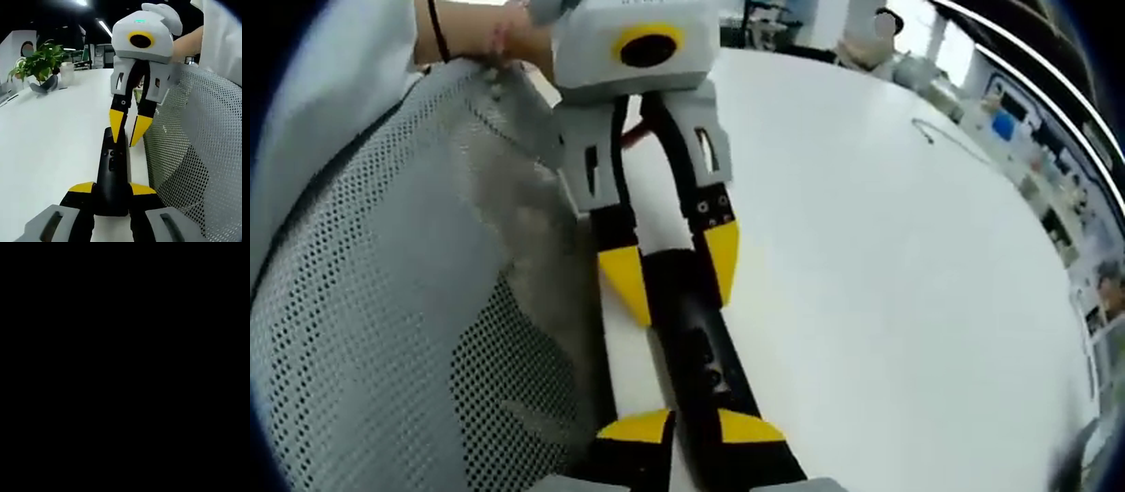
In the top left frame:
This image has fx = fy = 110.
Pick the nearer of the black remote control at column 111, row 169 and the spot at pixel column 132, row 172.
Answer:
black remote control at column 111, row 169
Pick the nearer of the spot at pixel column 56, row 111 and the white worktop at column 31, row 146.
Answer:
white worktop at column 31, row 146
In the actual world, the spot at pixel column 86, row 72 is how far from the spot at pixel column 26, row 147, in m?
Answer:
1.083
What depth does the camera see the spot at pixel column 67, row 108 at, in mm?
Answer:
304
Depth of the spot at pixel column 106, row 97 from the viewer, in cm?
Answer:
37.6
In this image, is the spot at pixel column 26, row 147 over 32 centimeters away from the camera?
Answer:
No.
